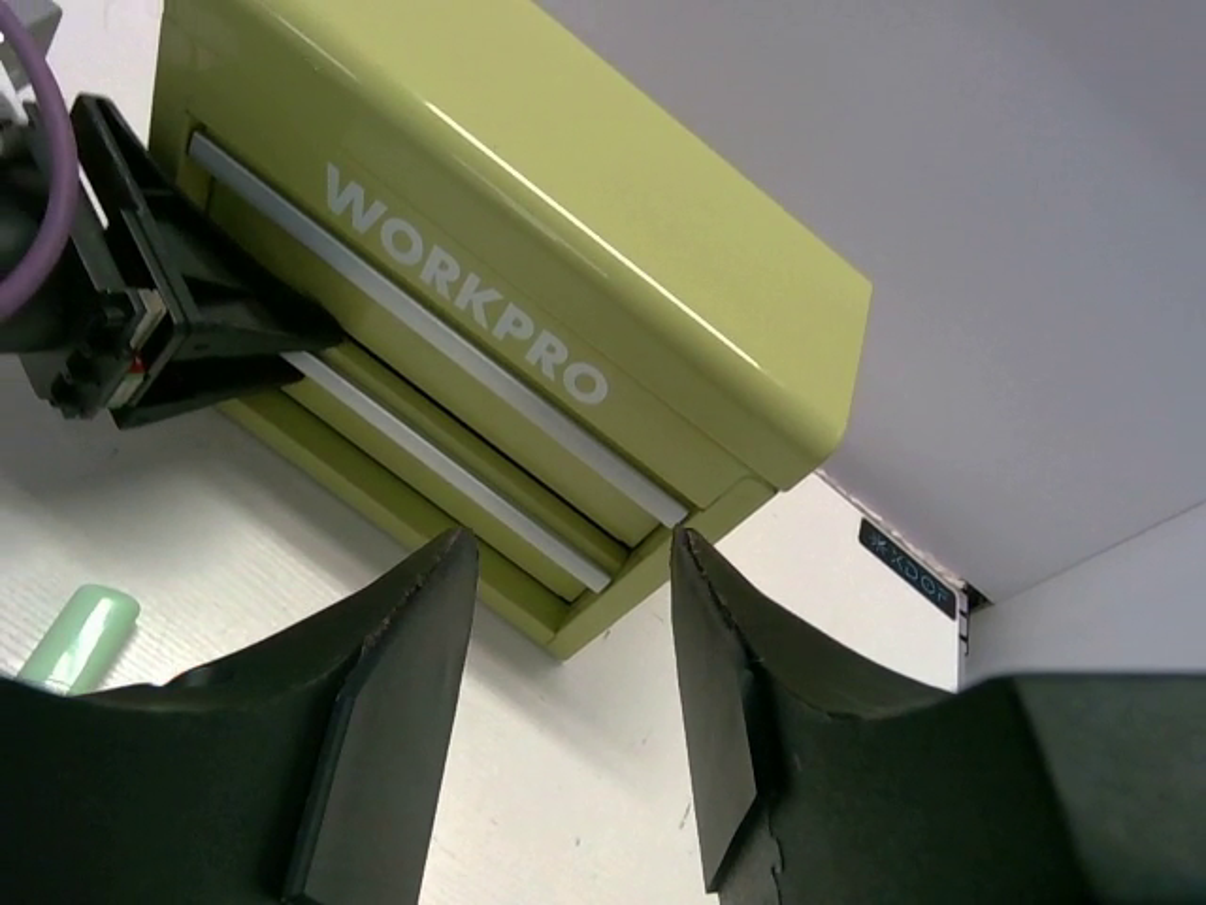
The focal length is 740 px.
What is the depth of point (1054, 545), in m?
0.614
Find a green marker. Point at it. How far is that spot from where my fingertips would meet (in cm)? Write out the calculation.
Where the fingertips would meet: at (572, 546), depth ≈ 14.9 cm
Green marker: at (72, 658), depth ≈ 26.6 cm
Forward = object depth - fingertip depth = 26.6 - 14.9 = 11.7 cm
Right of the fingertips ≈ -18.8 cm
Down from the fingertips ≈ 5.5 cm
Distance = √(forward² + right² + down²) = √(11.7² + (-18.8)² + 5.5²) = 22.8 cm
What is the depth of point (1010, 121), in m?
0.456
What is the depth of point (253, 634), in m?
0.319
